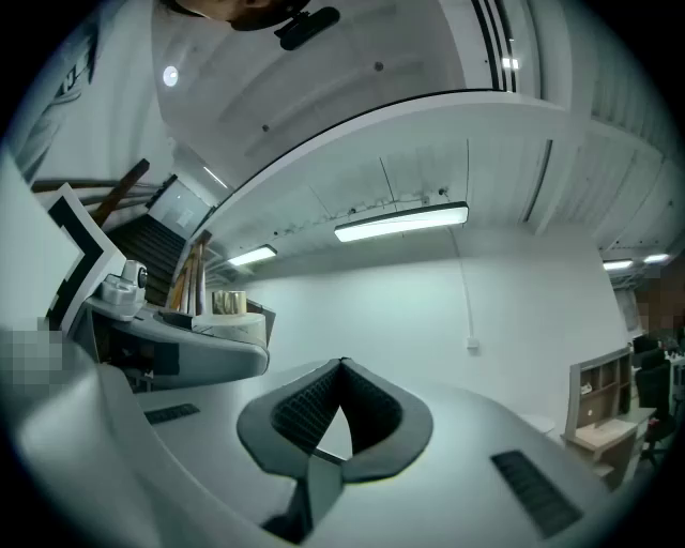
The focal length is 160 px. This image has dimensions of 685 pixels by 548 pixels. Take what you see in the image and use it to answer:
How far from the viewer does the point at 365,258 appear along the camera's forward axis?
2106 millimetres

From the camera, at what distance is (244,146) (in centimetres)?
325.5

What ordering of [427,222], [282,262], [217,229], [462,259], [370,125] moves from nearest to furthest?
[370,125] < [427,222] < [462,259] < [217,229] < [282,262]

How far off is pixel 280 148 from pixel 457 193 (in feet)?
13.824

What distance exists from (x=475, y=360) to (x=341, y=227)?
1729 mm

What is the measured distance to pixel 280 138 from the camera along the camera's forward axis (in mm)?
3159

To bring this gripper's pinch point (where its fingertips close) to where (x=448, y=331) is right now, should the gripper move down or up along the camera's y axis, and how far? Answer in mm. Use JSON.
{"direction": "down", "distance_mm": 466}

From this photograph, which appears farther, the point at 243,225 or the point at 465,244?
the point at 243,225

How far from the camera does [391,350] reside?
145.3 centimetres

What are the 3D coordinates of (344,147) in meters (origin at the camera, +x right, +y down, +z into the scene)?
(0.005, -0.908, 0.976)

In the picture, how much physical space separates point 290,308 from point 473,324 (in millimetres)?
2243

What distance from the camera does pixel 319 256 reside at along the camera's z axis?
99.84 inches

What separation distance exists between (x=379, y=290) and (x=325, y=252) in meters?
1.117

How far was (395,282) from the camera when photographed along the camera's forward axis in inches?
69.70

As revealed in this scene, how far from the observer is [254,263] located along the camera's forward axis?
10.301 feet

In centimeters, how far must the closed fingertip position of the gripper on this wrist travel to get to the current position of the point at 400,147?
130.7

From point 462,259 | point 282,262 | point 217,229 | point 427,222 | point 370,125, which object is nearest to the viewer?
point 370,125

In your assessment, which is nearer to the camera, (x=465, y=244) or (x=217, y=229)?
(x=465, y=244)

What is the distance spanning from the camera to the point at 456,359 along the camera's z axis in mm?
1152

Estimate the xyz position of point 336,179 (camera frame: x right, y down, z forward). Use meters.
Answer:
(-0.065, -0.921, 1.427)

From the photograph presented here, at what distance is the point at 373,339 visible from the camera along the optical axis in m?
1.580

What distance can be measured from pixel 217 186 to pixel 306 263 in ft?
14.291

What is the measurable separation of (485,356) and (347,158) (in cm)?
197.2

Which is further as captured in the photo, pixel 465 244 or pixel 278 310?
pixel 278 310

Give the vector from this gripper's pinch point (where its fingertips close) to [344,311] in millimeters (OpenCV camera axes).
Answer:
(15, 387, 1777)

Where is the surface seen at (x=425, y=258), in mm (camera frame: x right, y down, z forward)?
(936, -187, 1727)

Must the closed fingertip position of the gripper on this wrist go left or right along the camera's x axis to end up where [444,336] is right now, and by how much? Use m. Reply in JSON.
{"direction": "right", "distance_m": 0.933}
